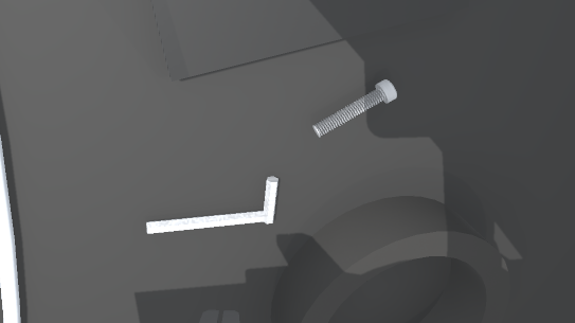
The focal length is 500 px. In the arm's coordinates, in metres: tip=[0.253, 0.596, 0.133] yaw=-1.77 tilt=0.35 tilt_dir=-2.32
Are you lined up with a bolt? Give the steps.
Bolt: at (357, 107)
Spot straight below the gripper: (181, 177)
Gap right in the picture ~ 0.061 m
Gap up in the picture ~ 0.021 m
Picture right, in the arm's axes = (cos(yaw), sin(yaw)) = (cos(-1.77), sin(-1.77)) = (-0.198, -0.980)
Picture up, in the arm's axes = (-sin(yaw), cos(yaw)) = (0.980, -0.198)
Move = gap right * picture right + gap up * picture up = 0.061 * (-0.198, -0.980) + 0.021 * (0.980, -0.198) = (0.009, -0.064) m
New position = tip + move = (0.253, 0.596) + (0.009, -0.064) = (0.262, 0.532) m
Distance to move = sqrt(0.009**2 + (-0.064)**2) = 0.065 m
Lined up (within 0.02 m)? 0.065 >= 0.02, so no
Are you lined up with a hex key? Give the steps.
Hex key: at (222, 218)
Spot straight below the gripper: (181, 177)
Gap right in the picture ~ 0.013 m
Gap up in the picture ~ -0.018 m
Picture right, in the arm's axes = (cos(yaw), sin(yaw)) = (cos(-1.77), sin(-1.77)) = (-0.198, -0.980)
Picture up, in the arm's axes = (-sin(yaw), cos(yaw)) = (0.980, -0.198)
Move = gap right * picture right + gap up * picture up = 0.013 * (-0.198, -0.980) + (-0.018) * (0.980, -0.198) = (-0.020, -0.009) m
New position = tip + move = (0.253, 0.596) + (-0.020, -0.009) = (0.233, 0.587) m
Distance to move = sqrt((-0.020)**2 + (-0.009)**2) = 0.022 m
Lined up (within 0.02 m)? 0.022 >= 0.02, so no
